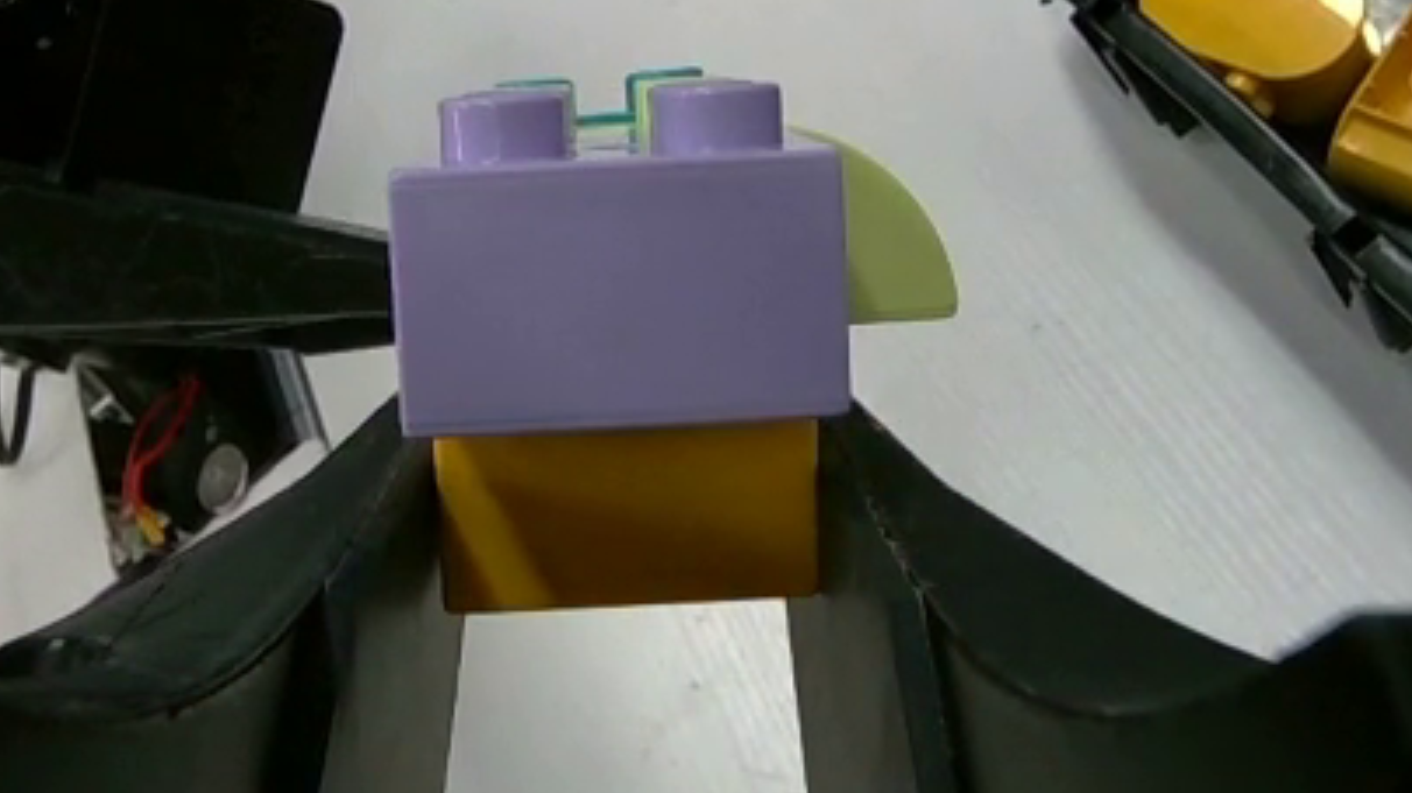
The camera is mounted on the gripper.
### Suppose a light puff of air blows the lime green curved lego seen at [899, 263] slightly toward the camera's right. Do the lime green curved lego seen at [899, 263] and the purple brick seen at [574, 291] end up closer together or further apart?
further apart

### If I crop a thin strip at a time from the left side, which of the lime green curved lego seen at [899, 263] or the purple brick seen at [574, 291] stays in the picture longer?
the lime green curved lego

